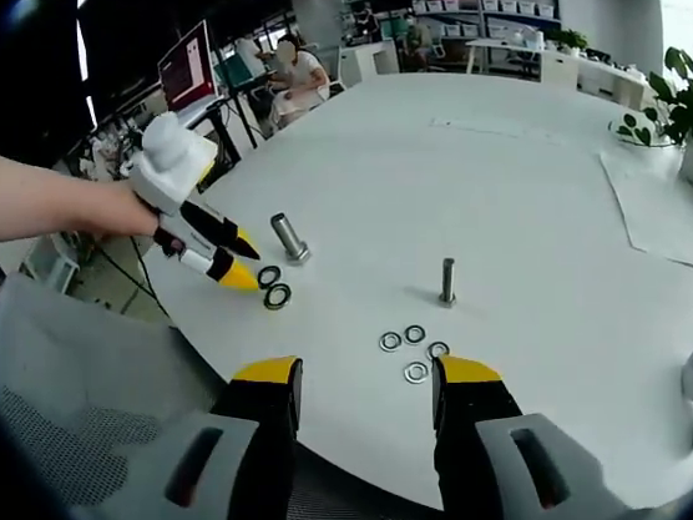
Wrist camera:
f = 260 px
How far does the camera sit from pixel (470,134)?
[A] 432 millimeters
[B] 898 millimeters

[A] 432 millimeters

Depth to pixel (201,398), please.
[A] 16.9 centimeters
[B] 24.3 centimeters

[B] 24.3 centimeters

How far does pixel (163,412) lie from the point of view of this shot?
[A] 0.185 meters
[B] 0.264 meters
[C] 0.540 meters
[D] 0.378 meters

[A] 0.185 meters

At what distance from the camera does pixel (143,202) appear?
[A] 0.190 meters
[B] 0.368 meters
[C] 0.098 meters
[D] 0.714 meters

[A] 0.190 meters

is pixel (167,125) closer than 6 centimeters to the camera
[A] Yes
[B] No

[B] No

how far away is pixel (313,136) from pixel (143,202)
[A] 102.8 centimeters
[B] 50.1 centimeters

[B] 50.1 centimeters

